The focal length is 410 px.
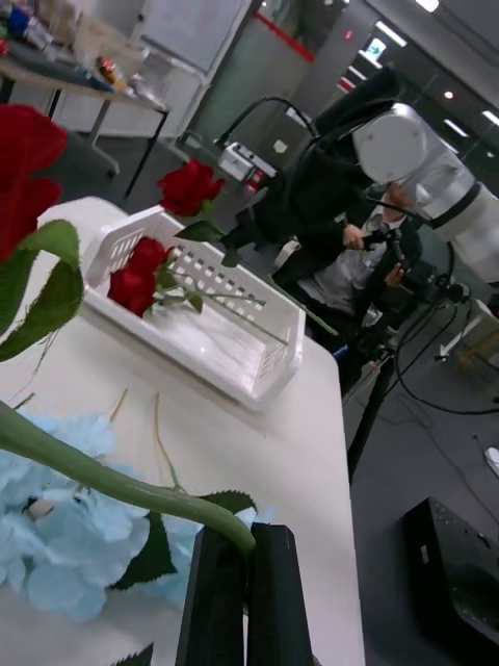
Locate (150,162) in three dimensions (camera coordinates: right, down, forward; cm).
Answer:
(-99.4, -174.9, 416.3)

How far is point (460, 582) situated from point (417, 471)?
37.76 inches

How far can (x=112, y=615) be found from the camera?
1.133 feet

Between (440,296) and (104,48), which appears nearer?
(440,296)

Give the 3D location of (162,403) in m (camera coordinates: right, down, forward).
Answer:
(-0.118, 0.098, 0.572)

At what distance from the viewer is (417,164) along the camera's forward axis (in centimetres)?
41.0

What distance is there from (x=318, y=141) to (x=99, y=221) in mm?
581

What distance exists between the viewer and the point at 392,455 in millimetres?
2481

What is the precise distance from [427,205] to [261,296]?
1.395 feet

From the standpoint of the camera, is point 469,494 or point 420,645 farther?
point 469,494

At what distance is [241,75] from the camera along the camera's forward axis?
5227mm

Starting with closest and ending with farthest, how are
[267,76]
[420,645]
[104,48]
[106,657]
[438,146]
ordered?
1. [106,657]
2. [438,146]
3. [420,645]
4. [104,48]
5. [267,76]

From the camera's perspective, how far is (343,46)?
482.9 cm

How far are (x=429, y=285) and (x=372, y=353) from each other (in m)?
0.243

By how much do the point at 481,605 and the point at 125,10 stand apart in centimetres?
400.3

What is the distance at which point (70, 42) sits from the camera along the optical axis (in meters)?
2.228

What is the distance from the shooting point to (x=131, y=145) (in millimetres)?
4155

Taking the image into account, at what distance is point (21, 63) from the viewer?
1586mm

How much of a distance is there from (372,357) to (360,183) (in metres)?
0.808

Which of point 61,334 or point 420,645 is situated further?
point 420,645

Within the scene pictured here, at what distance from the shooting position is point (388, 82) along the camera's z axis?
1.384ft

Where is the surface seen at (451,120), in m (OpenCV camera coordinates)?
(2.550, -2.661, 5.034)

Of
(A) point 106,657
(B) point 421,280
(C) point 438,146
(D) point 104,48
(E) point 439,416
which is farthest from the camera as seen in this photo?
(E) point 439,416
